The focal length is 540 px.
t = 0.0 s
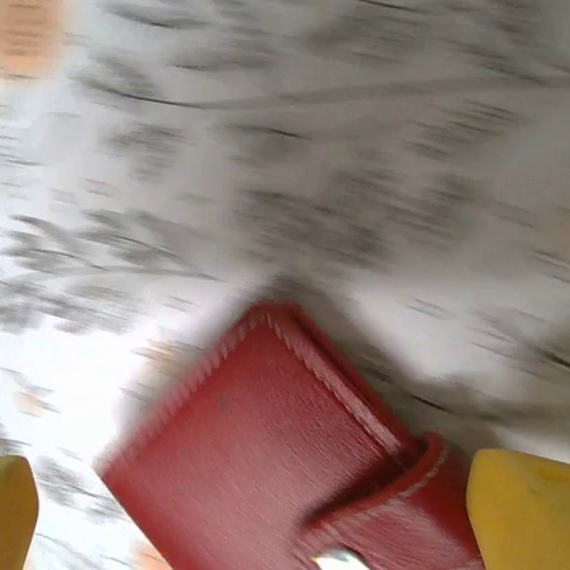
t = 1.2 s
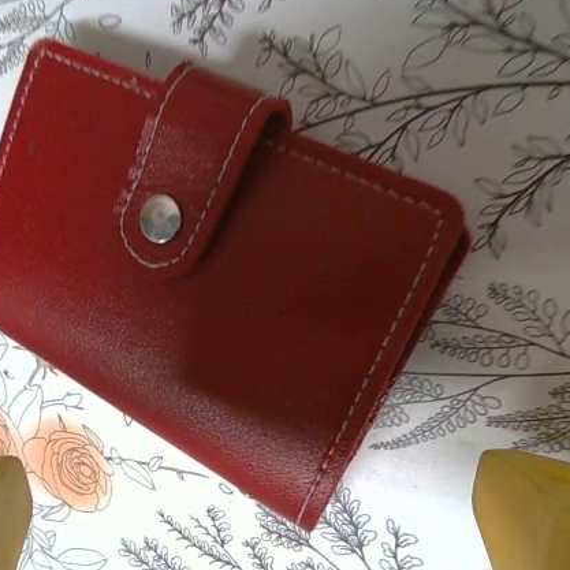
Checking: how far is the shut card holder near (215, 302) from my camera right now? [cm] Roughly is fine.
From the viewpoint of this photo, the shut card holder near (215, 302) is 11 centimetres away.
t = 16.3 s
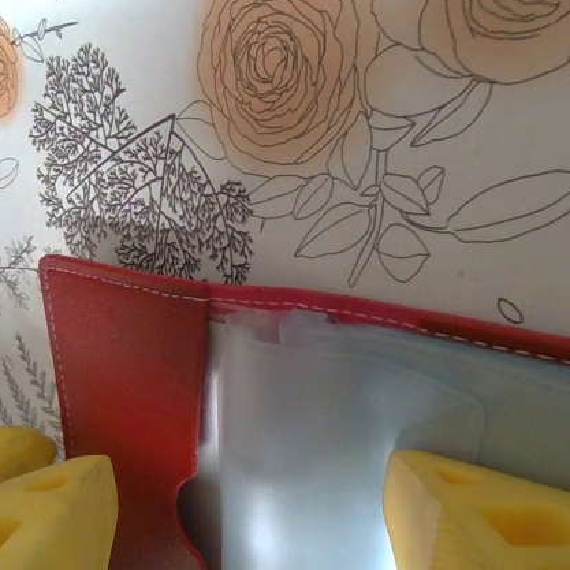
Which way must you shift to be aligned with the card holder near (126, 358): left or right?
Relative to the gripper, the card holder near (126, 358) is on the left.
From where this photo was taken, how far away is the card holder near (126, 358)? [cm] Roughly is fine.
Along the camera's viewing axis, the card holder near (126, 358) is 13 centimetres out.
